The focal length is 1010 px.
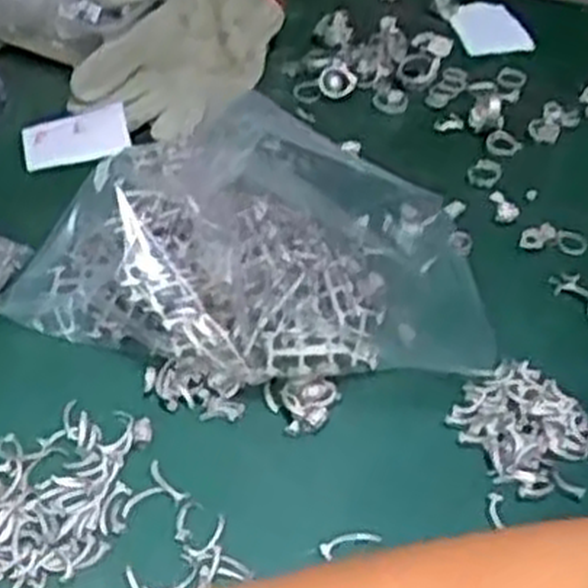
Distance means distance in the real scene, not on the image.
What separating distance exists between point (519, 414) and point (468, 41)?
1.325ft

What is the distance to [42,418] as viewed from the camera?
0.543 meters

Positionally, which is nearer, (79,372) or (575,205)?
(79,372)

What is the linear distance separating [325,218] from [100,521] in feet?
0.755

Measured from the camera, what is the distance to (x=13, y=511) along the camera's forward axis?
0.492 meters

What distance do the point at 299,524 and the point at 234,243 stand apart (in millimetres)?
165

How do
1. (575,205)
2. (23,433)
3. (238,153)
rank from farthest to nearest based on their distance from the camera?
(575,205) > (238,153) > (23,433)

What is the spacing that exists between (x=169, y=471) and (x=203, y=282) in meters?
0.112

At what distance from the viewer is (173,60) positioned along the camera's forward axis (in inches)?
30.35

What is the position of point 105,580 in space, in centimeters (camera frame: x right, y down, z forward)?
(-9.0, 13.7, 46.9)

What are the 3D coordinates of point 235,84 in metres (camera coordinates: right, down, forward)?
(-0.044, -0.156, 0.769)

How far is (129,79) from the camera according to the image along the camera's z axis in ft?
2.511

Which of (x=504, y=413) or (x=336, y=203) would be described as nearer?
(x=504, y=413)

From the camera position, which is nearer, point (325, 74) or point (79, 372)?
point (79, 372)

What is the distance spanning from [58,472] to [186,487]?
0.068 metres

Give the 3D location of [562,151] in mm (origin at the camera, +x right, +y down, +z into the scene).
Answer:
(189, -99, 740)

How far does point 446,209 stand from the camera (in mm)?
678

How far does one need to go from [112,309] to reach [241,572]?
19.0 cm

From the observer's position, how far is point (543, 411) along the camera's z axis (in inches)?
21.80

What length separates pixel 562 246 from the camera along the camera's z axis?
2.166 ft

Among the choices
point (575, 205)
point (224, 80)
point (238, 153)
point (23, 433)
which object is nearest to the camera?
point (23, 433)

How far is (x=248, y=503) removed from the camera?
50.2 cm

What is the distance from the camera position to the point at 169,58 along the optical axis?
0.769 metres
